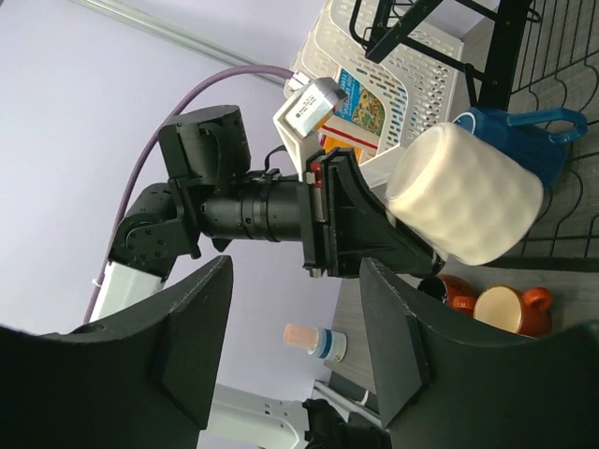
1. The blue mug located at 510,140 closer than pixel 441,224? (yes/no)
No
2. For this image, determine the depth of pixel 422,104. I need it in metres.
0.68 m
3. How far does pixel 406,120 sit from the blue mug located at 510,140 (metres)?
0.31 m
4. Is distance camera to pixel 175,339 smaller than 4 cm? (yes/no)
No
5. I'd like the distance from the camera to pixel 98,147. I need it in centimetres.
81 cm
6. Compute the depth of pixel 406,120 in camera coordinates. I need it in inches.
26 in
